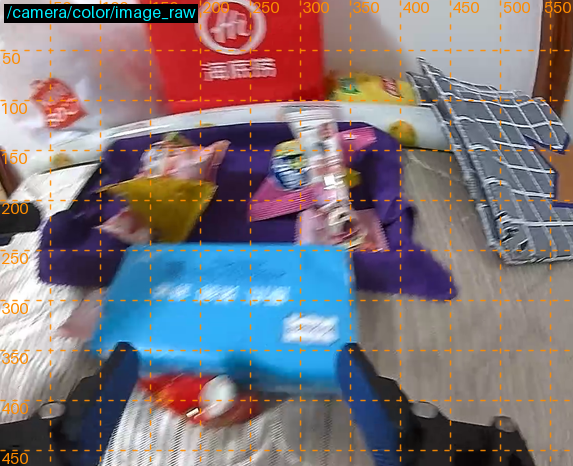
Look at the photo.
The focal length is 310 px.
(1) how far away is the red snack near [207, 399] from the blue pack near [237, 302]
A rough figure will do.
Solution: approximately 6 centimetres
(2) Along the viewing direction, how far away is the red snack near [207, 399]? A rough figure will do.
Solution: approximately 14 centimetres
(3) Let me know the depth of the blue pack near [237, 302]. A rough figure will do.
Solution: approximately 17 centimetres
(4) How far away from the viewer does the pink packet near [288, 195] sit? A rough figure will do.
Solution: approximately 27 centimetres
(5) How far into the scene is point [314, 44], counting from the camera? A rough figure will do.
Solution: approximately 34 centimetres
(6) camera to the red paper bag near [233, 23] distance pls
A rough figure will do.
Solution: approximately 32 centimetres
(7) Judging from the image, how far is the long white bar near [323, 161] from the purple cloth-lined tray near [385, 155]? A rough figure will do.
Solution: approximately 13 centimetres
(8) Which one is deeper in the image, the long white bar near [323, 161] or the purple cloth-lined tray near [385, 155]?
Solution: the purple cloth-lined tray
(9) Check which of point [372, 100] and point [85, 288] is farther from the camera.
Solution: point [372, 100]
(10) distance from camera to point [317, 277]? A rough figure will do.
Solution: approximately 18 centimetres
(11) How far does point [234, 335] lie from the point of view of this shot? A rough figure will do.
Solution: approximately 15 centimetres
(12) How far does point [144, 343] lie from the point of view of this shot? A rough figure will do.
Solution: approximately 15 centimetres
